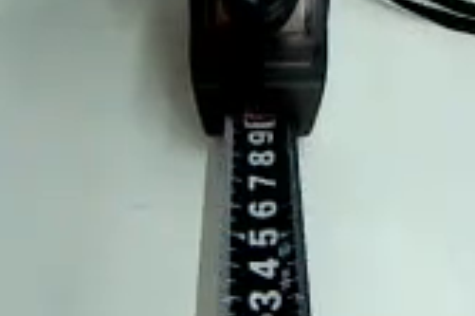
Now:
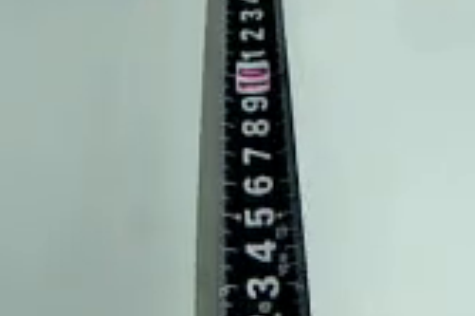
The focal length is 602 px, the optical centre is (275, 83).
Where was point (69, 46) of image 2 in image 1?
out of view
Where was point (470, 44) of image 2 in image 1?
out of view
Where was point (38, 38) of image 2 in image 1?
out of view
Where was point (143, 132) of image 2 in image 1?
out of view
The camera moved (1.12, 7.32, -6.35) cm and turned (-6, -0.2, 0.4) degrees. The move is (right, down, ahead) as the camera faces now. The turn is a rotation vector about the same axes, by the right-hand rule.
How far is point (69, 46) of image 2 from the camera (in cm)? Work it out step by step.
In image 1: out of view, so can't triangulate
Estimated depth ≈ 21.7 cm
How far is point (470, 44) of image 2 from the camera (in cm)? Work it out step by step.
In image 1: out of view, so can't triangulate
Estimated depth ≈ 22.3 cm
